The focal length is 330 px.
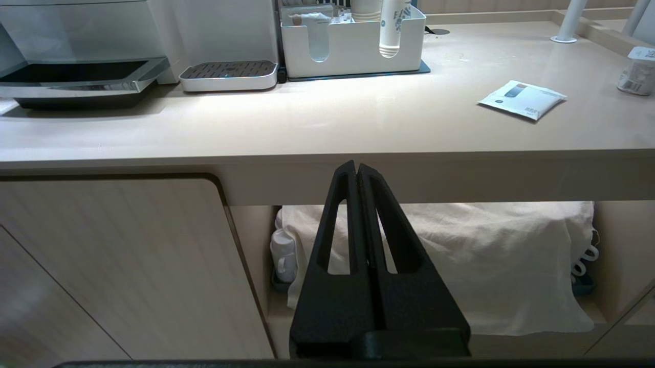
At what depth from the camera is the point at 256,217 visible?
707 mm

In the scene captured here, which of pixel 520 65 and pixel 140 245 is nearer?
pixel 140 245

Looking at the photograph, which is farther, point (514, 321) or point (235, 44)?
point (514, 321)

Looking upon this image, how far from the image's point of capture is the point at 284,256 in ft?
2.559

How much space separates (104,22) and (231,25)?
22.6cm

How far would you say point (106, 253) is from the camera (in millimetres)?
623

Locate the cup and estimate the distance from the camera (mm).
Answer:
(636, 71), 559 mm

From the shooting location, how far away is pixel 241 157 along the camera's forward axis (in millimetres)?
478

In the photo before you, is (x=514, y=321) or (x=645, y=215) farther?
(x=514, y=321)

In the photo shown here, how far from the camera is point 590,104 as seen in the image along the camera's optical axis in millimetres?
554

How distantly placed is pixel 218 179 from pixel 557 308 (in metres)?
0.794

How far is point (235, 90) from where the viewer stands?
25.74 inches

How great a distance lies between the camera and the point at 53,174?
51.9 centimetres

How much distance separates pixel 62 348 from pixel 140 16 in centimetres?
88.9

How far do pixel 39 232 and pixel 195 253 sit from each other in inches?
10.86

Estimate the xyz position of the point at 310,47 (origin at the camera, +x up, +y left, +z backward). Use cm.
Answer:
(27.5, 3.0, -64.9)

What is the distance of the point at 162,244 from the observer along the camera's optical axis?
59.7 cm

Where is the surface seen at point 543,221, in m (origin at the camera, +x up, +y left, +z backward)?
(-0.073, -0.479, -0.729)
